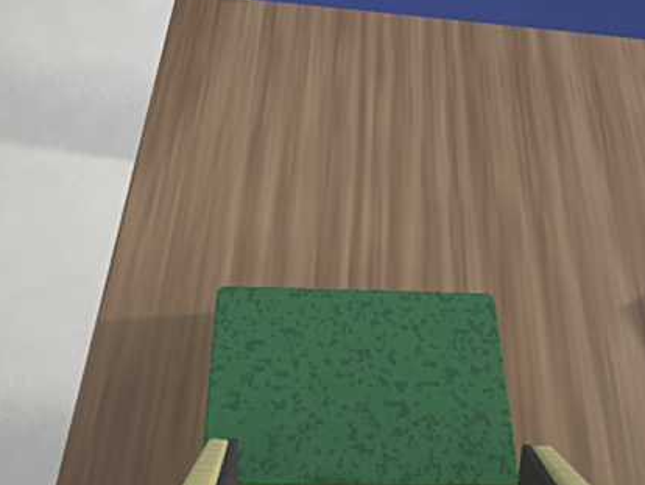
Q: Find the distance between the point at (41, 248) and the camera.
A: 94.6 centimeters, roughly.
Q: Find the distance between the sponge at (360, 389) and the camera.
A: 17.5 centimeters, roughly.
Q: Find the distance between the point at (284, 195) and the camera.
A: 23.7 centimeters, roughly.
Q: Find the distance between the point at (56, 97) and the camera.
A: 108.6 centimeters, roughly.
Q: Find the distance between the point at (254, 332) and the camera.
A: 18.1 centimeters, roughly.
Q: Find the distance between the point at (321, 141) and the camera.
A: 25.1 centimeters, roughly.
